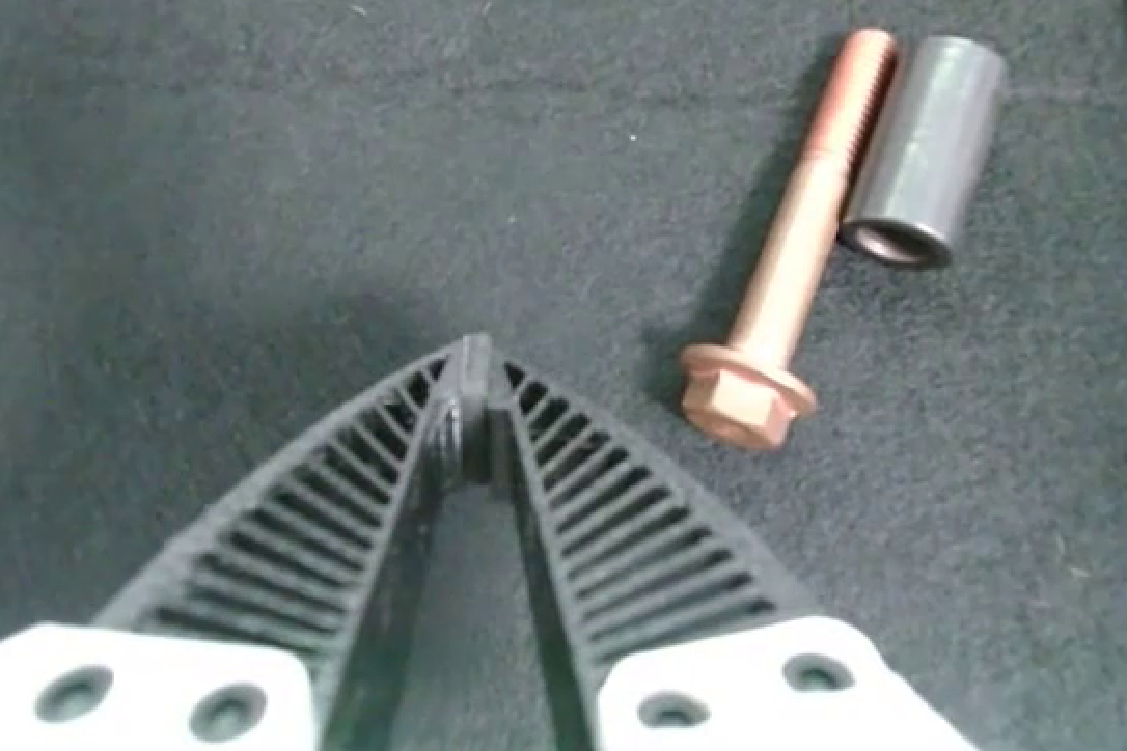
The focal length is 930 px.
* **est. length of the grey cylindrical sleeve (inches):** 1.5
* **gripper opening for the grey cylindrical sleeve (inches):** 0.7
* **the grey cylindrical sleeve observed depth (inches):** 5.7
